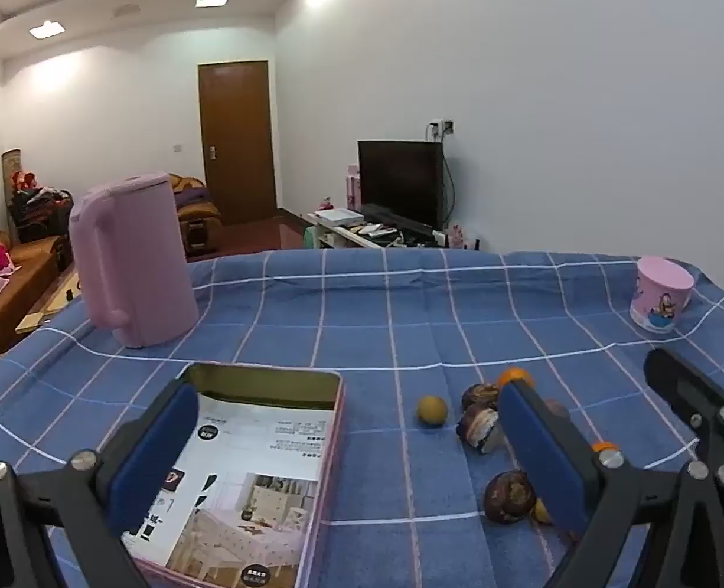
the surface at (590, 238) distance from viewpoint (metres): 1.13
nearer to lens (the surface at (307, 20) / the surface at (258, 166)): surface at (307, 20)
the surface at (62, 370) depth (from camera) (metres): 0.33
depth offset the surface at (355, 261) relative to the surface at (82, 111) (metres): -2.27
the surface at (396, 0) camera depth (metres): 1.65
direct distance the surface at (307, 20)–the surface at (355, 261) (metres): 3.44
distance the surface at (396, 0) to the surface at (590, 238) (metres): 1.76
